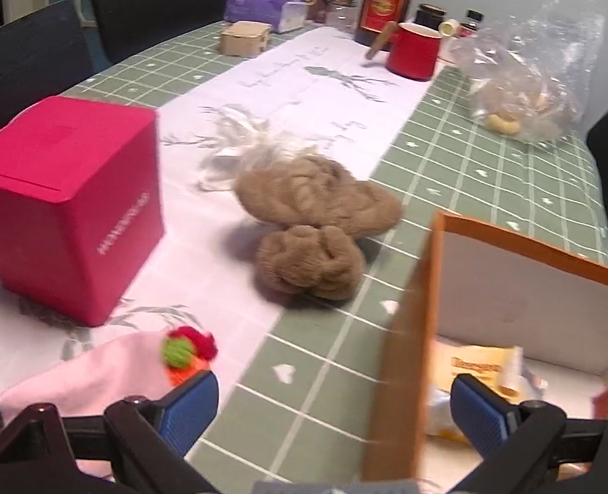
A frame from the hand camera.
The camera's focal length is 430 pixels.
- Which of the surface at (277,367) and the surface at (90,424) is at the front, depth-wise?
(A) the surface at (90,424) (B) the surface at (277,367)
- (A)
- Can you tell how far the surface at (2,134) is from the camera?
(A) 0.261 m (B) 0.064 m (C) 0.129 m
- (A)
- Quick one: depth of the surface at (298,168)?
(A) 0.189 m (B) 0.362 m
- (B)
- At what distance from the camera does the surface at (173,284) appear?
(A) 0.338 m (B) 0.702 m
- (A)
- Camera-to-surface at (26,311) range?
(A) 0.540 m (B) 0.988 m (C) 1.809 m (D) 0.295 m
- (D)
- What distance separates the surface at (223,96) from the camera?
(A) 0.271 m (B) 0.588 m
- (B)
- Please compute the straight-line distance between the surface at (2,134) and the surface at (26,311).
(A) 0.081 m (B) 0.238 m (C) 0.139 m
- (C)
